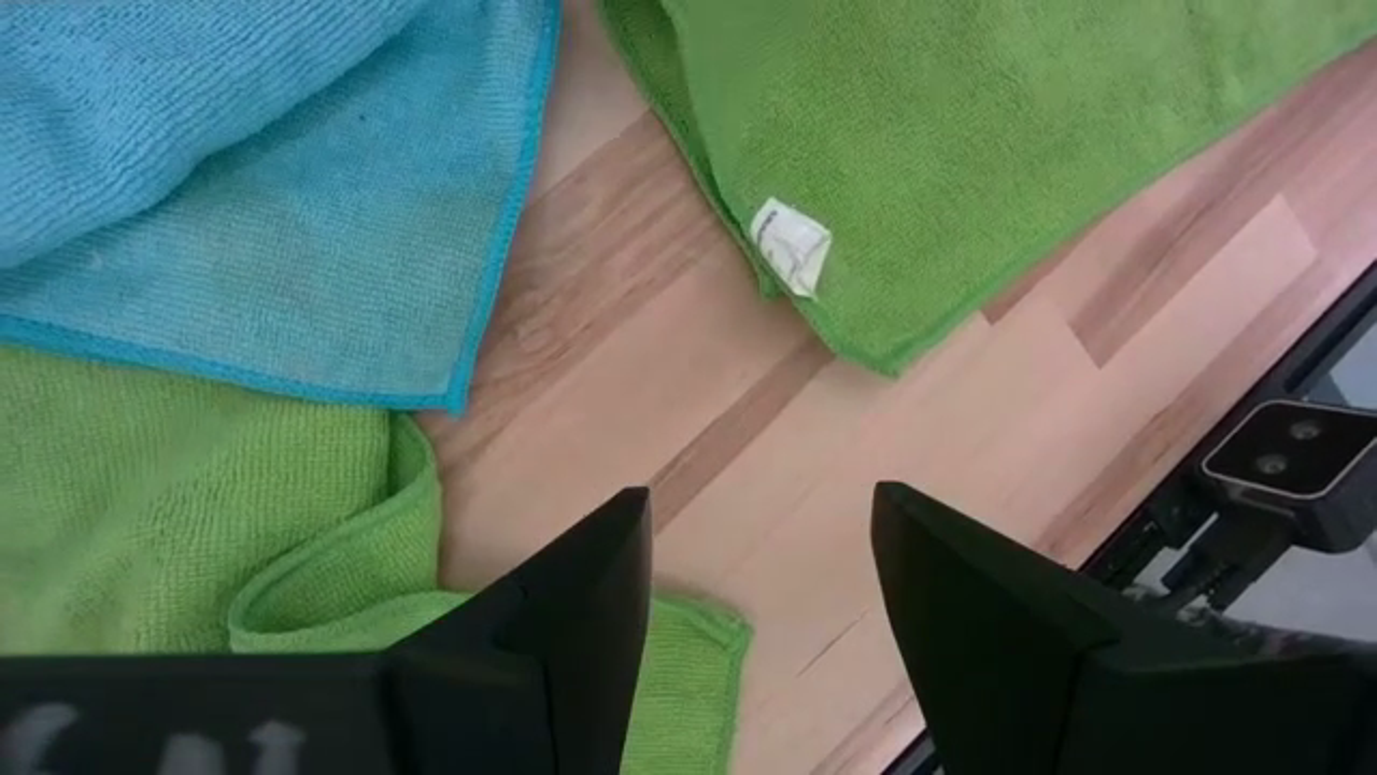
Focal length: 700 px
width of the small white tag ... 2 centimeters
